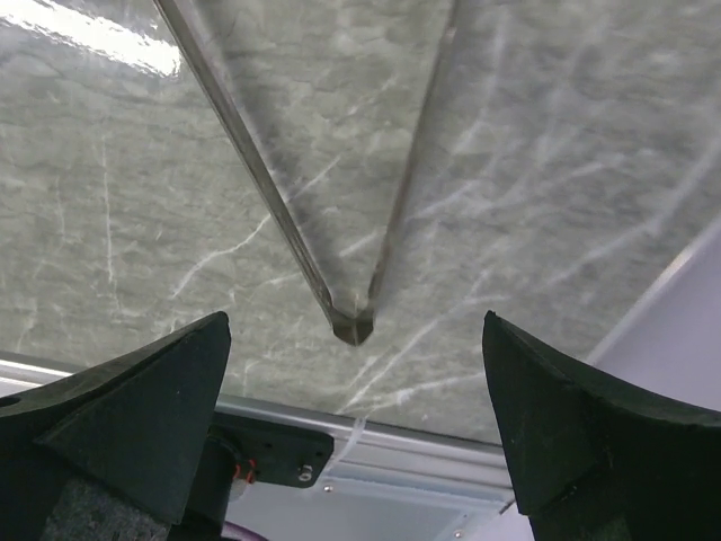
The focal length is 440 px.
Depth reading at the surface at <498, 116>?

20.6 cm

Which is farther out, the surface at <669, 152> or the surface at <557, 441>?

the surface at <669, 152>

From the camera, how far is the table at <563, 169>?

22.3 cm

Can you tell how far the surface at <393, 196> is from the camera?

22.8 cm

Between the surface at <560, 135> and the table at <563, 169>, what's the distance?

1.8 cm

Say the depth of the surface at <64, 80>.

18.7 cm

